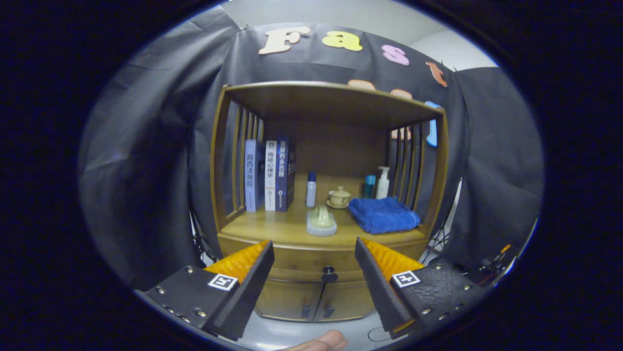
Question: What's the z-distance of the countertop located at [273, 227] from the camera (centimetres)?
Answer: 38.4 centimetres

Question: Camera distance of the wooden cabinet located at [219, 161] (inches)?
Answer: 12.0 inches

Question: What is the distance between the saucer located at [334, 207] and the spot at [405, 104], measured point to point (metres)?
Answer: 0.441 metres

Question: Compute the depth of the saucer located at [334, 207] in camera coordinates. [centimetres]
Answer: 56.1 centimetres

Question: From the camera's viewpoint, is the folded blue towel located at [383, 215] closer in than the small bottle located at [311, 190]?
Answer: yes

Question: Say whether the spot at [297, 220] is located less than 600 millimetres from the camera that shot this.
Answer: yes

